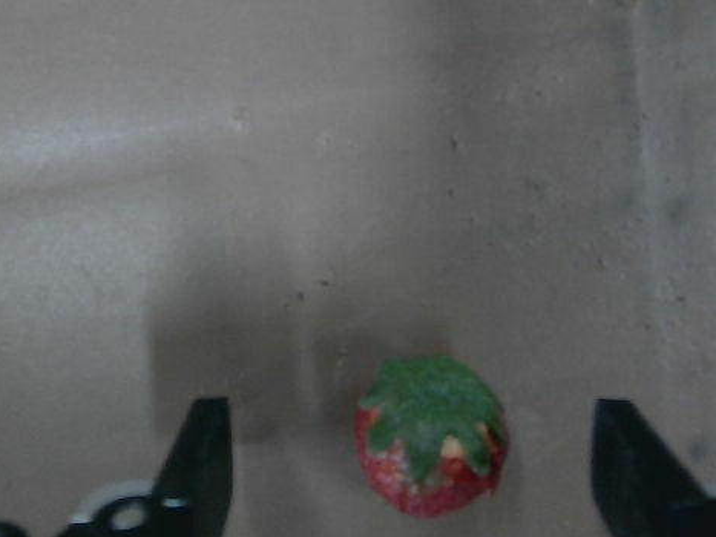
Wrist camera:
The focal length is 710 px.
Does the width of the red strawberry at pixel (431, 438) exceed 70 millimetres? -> no
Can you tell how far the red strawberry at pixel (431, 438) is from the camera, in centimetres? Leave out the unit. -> 12.7
